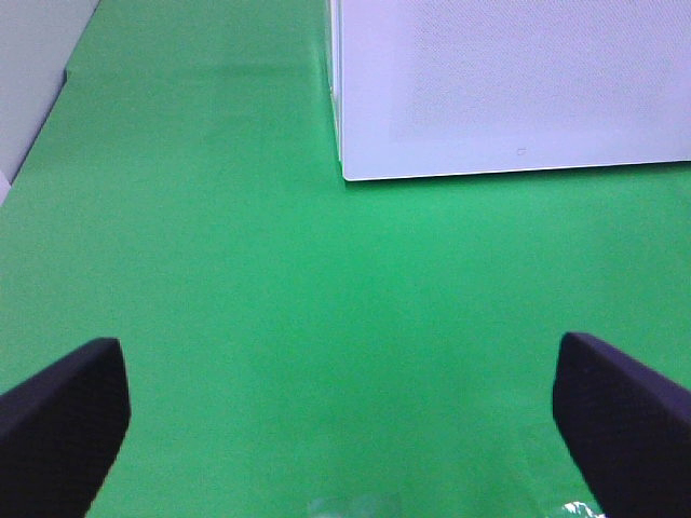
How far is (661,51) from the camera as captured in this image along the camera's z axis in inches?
19.02

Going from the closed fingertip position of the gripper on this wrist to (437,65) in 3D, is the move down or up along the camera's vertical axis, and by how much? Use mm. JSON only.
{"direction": "up", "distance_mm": 183}

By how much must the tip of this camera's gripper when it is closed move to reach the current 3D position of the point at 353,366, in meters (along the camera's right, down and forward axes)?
(0.008, 0.072, 0.302)

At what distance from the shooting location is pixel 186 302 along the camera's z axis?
1.534 feet

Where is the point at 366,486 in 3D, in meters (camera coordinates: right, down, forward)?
(0.015, 0.169, 0.361)

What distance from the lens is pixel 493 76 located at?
488 millimetres

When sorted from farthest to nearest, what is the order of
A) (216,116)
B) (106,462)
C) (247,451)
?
(216,116), (247,451), (106,462)

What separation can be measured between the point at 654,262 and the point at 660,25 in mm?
208

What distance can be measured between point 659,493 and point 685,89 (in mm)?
538

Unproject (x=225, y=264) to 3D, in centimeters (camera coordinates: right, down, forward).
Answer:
(-11.0, 2.7, 49.5)

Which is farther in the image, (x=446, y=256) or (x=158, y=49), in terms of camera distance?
(x=158, y=49)

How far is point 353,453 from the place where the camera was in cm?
37.5

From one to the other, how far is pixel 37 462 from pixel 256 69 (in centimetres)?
69.6

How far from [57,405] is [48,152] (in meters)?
0.606

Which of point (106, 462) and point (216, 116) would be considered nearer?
point (106, 462)

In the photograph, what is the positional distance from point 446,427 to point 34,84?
617 mm

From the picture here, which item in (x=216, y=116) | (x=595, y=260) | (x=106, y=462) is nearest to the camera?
(x=106, y=462)

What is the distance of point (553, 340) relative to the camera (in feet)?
1.426

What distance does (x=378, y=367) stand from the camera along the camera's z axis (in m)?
0.421

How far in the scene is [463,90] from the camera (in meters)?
0.495

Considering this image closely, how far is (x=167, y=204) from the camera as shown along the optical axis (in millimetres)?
552

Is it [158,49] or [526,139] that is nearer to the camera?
[526,139]

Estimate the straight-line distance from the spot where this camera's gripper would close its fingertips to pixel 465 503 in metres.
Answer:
0.284

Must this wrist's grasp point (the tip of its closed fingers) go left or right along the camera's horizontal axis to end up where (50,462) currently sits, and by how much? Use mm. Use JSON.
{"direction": "left", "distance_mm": 50}

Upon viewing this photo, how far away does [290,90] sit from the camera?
0.694 m

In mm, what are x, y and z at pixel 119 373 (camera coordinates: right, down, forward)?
(-49, 30, 117)

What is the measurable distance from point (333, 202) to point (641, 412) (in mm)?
468
